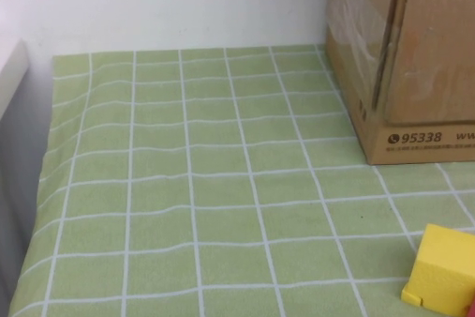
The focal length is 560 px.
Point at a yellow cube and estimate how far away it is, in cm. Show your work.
Position in the image: (445, 280)
Edge pixels: (434, 310), (458, 232)
Size in the image = √((458 - 434)² + (310 - 232)²) = 82 px
True size ≈ 4.9 cm
Depth = focal length × true size / size in the image = 560 × 4.9 / 82 = 33.5 cm
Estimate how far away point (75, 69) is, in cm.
61.6
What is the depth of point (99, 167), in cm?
47.6
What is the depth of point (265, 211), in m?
0.423
